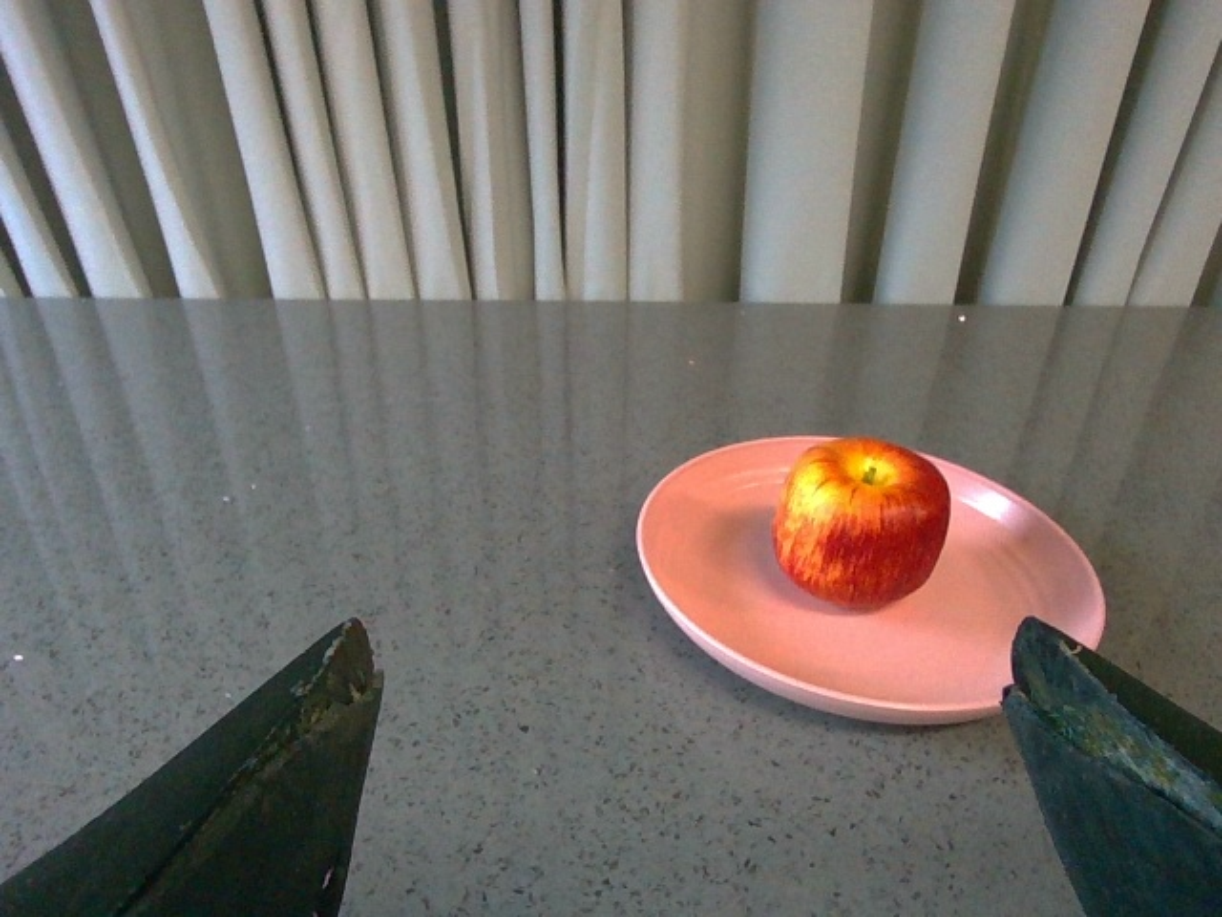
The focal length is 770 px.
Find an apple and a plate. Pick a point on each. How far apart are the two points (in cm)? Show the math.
Apple: pixel (860, 524), depth ≈ 29.4 cm
Plate: pixel (957, 652), depth ≈ 30.6 cm
Gap across the image ≈ 6.8 cm
Depth gap = 30.6 − 29.4 = 1.2 cm
Straight-line distance = √(gap across the image² + depth gap²) = √(6.8² + 1.2²) = 6.9 cm
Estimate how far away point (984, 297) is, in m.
0.74
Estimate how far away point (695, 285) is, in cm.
74.4
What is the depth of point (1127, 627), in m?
0.33
